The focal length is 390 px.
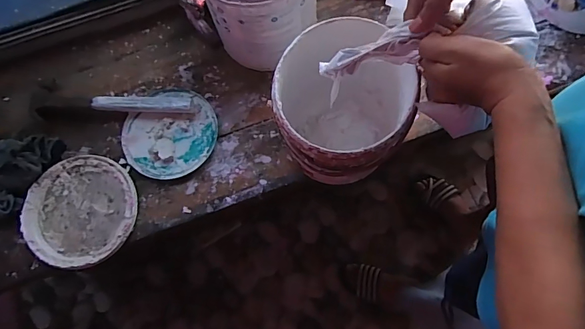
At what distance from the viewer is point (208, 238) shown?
1.313 meters

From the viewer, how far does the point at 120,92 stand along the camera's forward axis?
0.708 meters

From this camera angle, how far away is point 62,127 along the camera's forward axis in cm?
68.8

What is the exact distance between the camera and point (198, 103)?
0.676m

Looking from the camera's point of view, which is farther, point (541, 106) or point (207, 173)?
point (207, 173)

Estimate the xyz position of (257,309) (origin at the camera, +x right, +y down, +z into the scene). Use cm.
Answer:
(-11.4, 47.4, 127.3)

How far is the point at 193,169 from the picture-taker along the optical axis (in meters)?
0.645

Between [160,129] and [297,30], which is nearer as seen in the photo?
[297,30]

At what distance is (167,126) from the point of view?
666 mm

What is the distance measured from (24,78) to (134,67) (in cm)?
21.2

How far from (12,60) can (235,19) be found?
0.458m

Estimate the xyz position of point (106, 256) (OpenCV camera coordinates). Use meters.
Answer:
(-0.291, 0.144, 0.612)

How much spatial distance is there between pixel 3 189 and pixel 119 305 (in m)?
0.803

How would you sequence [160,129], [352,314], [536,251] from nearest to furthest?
[536,251] → [160,129] → [352,314]

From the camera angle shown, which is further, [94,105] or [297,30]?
[94,105]

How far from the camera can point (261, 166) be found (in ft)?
2.129

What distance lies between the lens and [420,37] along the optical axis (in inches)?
15.63

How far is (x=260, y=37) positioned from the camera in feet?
1.972

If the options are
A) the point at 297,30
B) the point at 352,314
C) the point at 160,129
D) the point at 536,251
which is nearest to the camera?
the point at 536,251

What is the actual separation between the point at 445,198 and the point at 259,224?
2.080ft

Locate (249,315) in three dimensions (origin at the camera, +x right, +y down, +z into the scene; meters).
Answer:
(-0.140, 0.491, 1.269)

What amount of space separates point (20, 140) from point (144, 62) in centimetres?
24.5

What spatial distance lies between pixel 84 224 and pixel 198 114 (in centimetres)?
25.7
